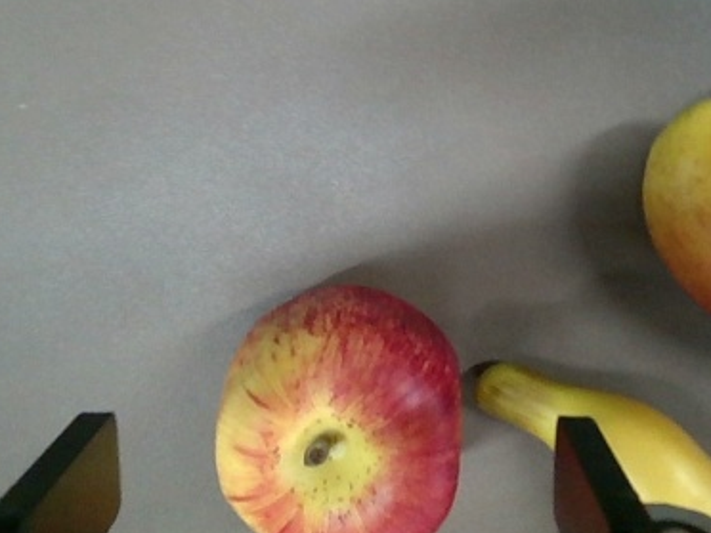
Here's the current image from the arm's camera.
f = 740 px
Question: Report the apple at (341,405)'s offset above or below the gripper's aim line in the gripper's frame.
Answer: It's 3 mm up.

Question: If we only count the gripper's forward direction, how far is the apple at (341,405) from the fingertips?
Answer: 21 mm or so.

